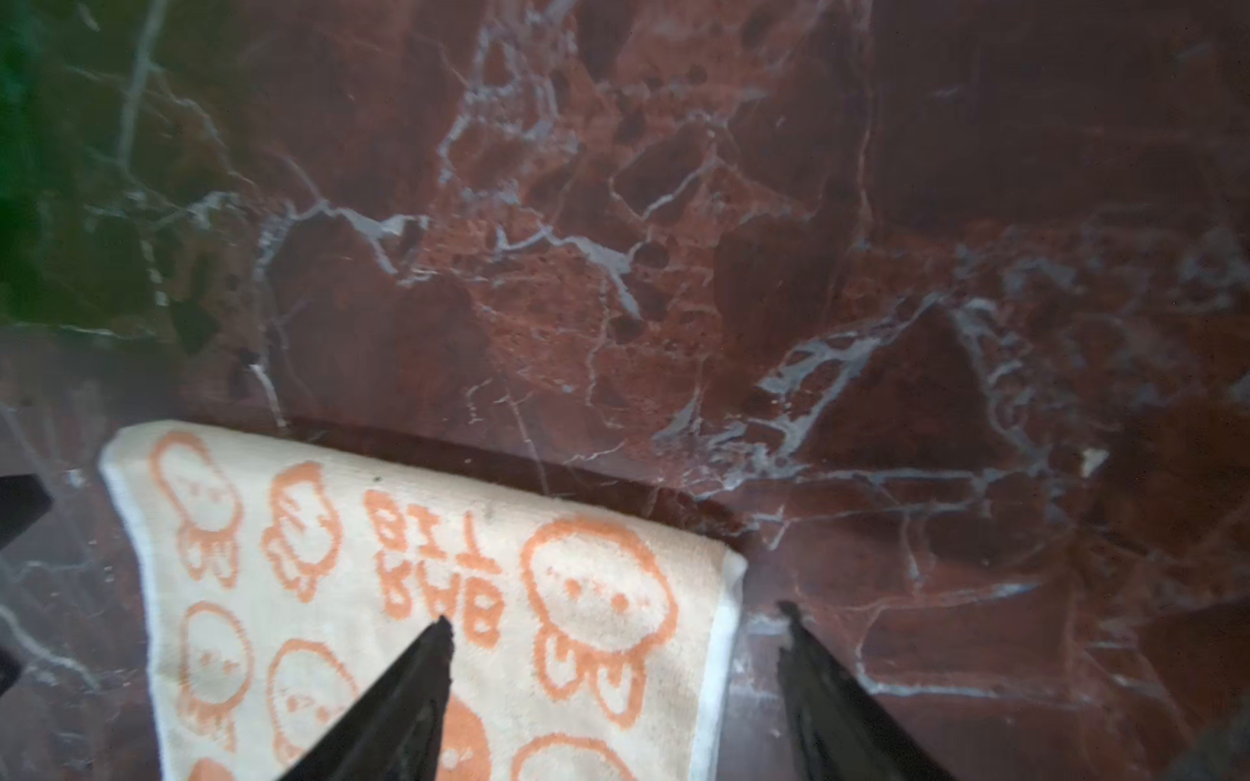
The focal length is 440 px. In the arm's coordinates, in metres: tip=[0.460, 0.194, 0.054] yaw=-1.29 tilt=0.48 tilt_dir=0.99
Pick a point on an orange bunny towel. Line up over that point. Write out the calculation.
Orange bunny towel: at (338, 574)
Spot straight below the gripper: (640, 572)
Offset right in the image ≈ -0.122 m
Offset up in the image ≈ -0.023 m
Image right, in the arm's axes = (cos(yaw), sin(yaw)) = (cos(-1.29), sin(-1.29)) = (0.277, -0.961)
Image up, in the arm's axes = (-sin(yaw), cos(yaw)) = (0.961, 0.277)
Move = offset right × image right + offset up × image up = -0.122 × (0.277, -0.961) + (-0.023) × (0.961, 0.277) = (-0.056, 0.111) m
Target = tip + move = (0.460, 0.194) + (-0.056, 0.111) = (0.404, 0.305) m
Length of the move = √((-0.056)² + 0.111²) = 0.124 m
Lined up before the move (within 0.02 m)? 0.124 ≥ 0.02, so no
